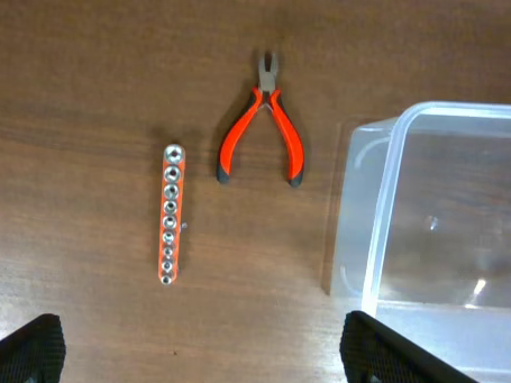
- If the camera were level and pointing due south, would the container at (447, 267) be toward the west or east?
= west
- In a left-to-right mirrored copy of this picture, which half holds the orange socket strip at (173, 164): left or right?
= right
